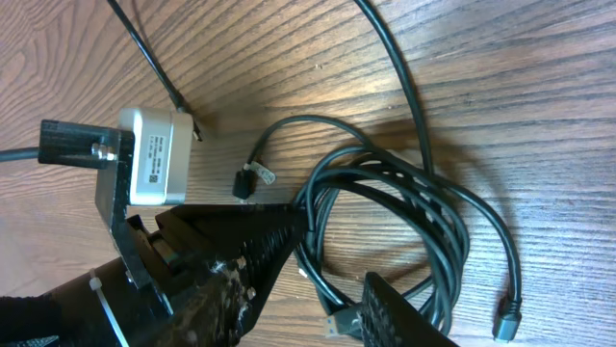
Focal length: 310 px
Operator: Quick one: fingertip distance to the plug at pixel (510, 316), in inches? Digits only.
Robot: 5.7
